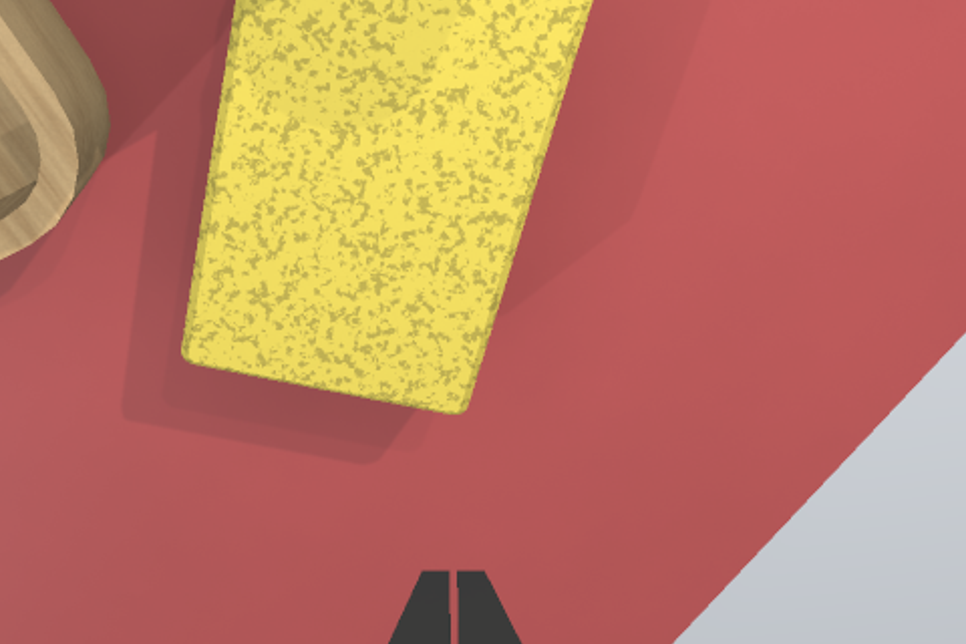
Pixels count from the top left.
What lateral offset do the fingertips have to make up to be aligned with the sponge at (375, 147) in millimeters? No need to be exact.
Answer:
Left 15 millimeters.
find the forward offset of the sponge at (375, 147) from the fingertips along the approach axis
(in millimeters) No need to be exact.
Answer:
92 millimeters.
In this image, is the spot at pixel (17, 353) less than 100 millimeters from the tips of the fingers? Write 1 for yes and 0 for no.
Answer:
0
